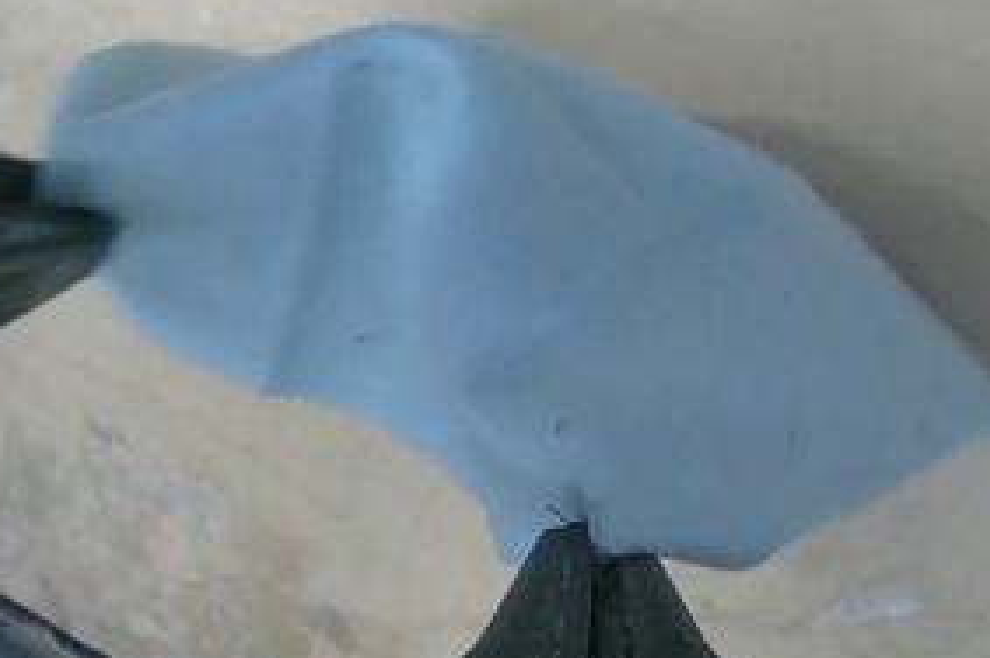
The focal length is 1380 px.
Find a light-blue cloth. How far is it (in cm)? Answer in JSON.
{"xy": [449, 236], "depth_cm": 16.2}
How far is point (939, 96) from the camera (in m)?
0.196
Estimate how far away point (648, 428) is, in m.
0.143
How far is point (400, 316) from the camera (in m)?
0.167
